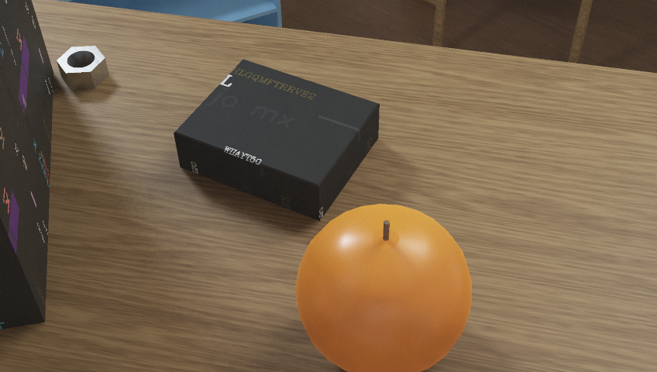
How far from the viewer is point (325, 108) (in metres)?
0.489

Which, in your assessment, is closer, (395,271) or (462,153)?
(395,271)

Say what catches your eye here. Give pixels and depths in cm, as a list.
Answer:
- nut (83,67): 53.9 cm

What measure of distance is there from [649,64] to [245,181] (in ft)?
7.542

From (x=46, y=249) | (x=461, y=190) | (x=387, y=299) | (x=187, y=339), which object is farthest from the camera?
(x=461, y=190)

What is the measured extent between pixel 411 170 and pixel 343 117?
49mm

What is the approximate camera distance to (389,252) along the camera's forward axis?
0.362 metres

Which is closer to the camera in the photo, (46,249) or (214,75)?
(46,249)

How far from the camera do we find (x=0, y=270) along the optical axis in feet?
1.294

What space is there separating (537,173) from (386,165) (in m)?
0.083

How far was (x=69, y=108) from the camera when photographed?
1.754 feet

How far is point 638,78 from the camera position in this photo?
0.545 m

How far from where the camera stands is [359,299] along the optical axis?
35.7cm

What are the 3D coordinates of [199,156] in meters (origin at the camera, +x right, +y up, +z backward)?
(-0.070, 0.016, -0.481)

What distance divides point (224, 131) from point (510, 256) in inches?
6.48

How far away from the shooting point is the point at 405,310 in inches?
13.99

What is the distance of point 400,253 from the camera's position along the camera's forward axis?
0.362 metres

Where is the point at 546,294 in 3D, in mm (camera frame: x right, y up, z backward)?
(107, -53, -434)
